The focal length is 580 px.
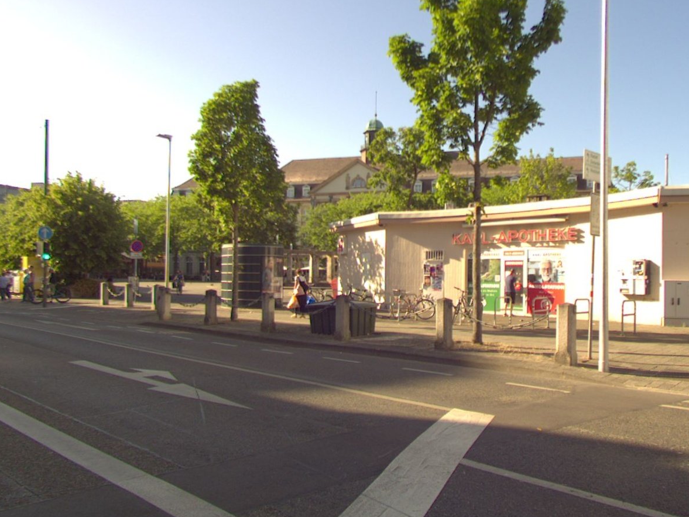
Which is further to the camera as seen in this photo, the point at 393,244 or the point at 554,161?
the point at 554,161

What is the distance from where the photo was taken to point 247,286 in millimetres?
25059

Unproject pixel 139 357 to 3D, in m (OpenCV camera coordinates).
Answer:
(-3.39, 1.60, 10.09)

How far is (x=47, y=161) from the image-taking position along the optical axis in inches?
1535

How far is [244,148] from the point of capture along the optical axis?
17507 millimetres

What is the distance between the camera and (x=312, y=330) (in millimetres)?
14961

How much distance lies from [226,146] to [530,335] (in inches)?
395

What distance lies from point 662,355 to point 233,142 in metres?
12.7

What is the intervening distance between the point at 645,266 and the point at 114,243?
31.3m

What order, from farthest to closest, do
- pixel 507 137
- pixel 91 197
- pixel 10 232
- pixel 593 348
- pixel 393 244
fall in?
pixel 10 232 → pixel 91 197 → pixel 393 244 → pixel 507 137 → pixel 593 348

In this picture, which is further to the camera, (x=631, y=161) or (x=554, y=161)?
(x=631, y=161)

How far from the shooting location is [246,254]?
988 inches

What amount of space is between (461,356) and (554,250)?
1142 cm

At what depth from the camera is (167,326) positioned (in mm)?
18176

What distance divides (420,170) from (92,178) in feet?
68.6

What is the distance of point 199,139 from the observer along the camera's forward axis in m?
17.6

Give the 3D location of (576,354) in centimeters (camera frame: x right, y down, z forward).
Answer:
(387, 156, 941)

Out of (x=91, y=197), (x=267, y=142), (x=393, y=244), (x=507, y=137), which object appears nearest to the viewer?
(x=507, y=137)

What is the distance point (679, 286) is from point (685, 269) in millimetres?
663

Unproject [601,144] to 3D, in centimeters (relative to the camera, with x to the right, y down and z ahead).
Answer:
(413, -178, 905)

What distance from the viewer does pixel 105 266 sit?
37094mm

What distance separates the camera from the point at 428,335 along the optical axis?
42.8 feet

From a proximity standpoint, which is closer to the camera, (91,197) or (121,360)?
(121,360)
